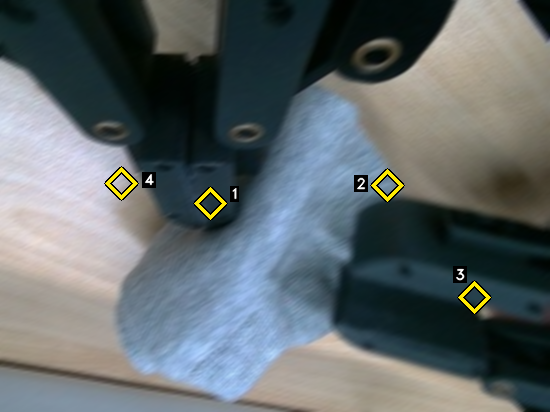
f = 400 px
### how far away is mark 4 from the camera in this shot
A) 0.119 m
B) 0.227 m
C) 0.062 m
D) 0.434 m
A

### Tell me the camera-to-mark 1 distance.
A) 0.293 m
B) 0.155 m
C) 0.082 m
C

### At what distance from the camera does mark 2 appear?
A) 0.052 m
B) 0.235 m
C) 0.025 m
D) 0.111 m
D

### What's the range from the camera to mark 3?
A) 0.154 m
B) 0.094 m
B

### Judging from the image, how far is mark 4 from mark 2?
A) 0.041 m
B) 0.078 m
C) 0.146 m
B

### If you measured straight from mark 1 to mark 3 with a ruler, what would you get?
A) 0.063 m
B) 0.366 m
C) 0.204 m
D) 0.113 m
A

